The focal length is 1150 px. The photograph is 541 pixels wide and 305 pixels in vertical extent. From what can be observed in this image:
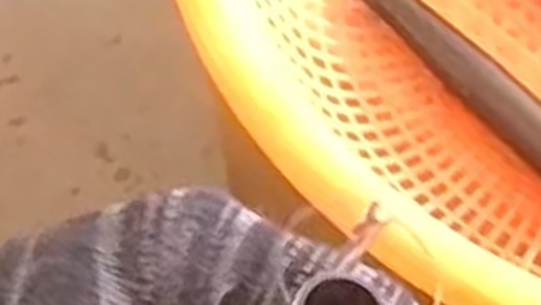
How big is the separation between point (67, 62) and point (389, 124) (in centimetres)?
41.9

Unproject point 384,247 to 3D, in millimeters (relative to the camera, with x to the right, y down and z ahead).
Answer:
(35, 29, 355)

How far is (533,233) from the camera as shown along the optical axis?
18.19 inches

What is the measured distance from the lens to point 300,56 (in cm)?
47.7

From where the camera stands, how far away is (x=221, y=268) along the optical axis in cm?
22.4

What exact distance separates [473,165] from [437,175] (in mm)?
16

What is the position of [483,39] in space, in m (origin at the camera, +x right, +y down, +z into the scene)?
(0.094, -0.050, 0.506)

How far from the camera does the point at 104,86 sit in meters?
0.841

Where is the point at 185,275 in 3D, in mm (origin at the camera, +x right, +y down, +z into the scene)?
(-17, 24, 224)

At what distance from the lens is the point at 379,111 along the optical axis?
0.491 meters

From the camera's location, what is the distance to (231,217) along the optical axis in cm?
23.3

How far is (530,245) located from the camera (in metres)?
0.459

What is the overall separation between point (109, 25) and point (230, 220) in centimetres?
64.6

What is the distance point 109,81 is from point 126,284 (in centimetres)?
62.9

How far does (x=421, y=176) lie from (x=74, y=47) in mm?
443

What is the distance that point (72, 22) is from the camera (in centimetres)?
86.7

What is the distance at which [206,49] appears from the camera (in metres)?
0.368
